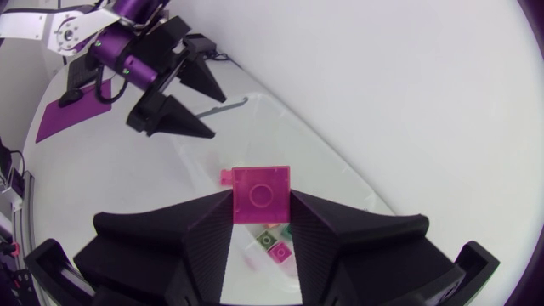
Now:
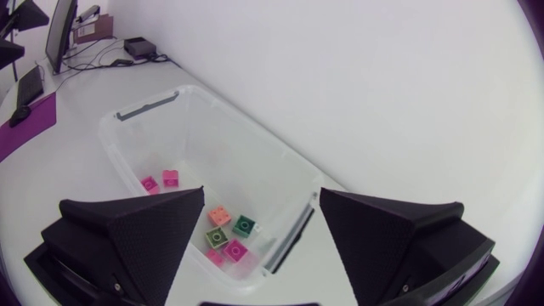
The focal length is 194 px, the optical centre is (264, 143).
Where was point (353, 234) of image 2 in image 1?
on the gripper
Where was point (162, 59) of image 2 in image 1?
[222, 58]
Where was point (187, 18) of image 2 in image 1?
[249, 20]
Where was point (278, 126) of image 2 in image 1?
[334, 137]
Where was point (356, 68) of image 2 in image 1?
[413, 91]
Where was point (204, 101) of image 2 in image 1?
[272, 110]
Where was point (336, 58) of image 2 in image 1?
[395, 78]
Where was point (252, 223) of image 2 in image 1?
hidden
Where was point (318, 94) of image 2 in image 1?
[375, 112]
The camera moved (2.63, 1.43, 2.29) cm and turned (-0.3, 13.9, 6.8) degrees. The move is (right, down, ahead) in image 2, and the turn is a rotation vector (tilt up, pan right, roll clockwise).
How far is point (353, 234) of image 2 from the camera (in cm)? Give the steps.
In image 1: it moves with the camera, so can't triangulate
Depth by eye ~ 6.7 cm
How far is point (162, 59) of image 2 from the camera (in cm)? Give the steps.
In image 1: (222, 58)
Lens distortion: too large to triangulate
Depth by eye ~ 75.6 cm
